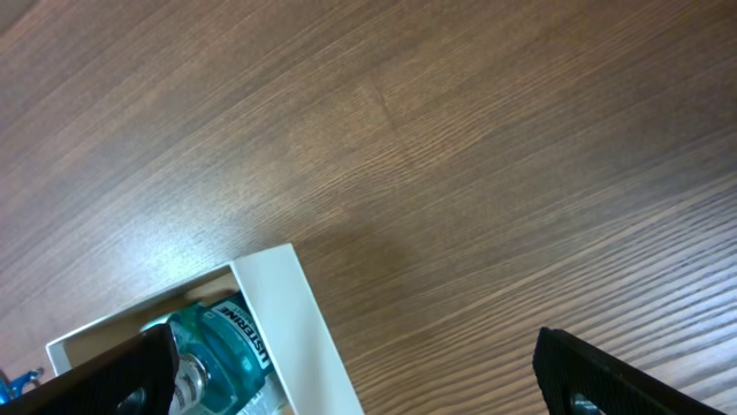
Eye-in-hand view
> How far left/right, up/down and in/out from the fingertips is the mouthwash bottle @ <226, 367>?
88 millimetres left, 118 millimetres down and 98 millimetres forward to get there.
